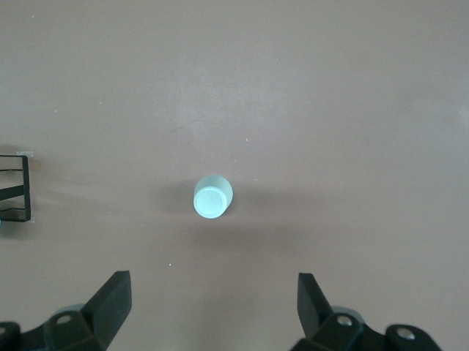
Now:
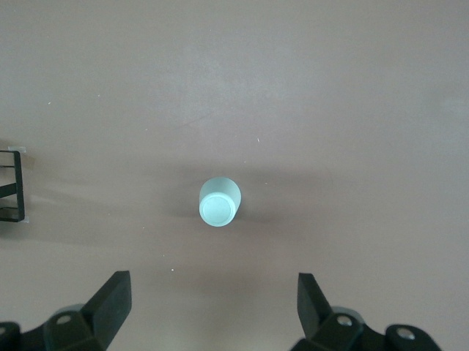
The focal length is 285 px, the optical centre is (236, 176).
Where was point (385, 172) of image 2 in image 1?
[365, 167]
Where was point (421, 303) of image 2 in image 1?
[406, 290]
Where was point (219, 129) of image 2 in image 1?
[211, 130]
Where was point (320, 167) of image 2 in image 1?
[305, 164]
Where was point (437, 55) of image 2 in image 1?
[404, 60]
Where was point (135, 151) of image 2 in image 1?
[134, 152]
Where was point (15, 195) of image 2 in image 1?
[22, 197]
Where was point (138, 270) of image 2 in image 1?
[138, 269]
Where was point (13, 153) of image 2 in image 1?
[21, 157]
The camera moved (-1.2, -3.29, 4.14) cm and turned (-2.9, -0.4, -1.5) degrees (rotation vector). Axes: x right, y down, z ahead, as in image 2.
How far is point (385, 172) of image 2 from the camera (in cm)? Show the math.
Same point in image 1: (365, 167)
Lens distortion: small
With the camera's turn undone = (365, 167) rotated by (2.9, 0.4, 1.5) degrees = (368, 156)
Disparity in x = 368 - 385 = -17 px
Pixels from centre = 368 - 236 = 132 px
Depth = (focal length × move right - pixels from centre × move ahead) / disparity = (285 × (-1.2) - 132 × 4.14) / (-17) = (-342 - 546.48) / (-17) = -888.48 / (-17) = 52.3 cm
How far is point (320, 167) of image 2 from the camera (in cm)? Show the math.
Same point in image 1: (305, 164)
Lens distortion: small
With the camera's turn undone = (305, 164) rotated by (2.9, 0.4, 1.5) degrees = (308, 151)
Disparity in y = 151 - 167 = -16 px
Pixels from centre = 151 - 176 = -25 px
Depth = (focal length × move down - pixels from centre × move ahead) / disparity = (285 × (-3.29) - (-25) × 4.14) / (-16) = (-937.65 - (-103.5)) / (-16) = -834.15 / (-16) = 52.1 cm
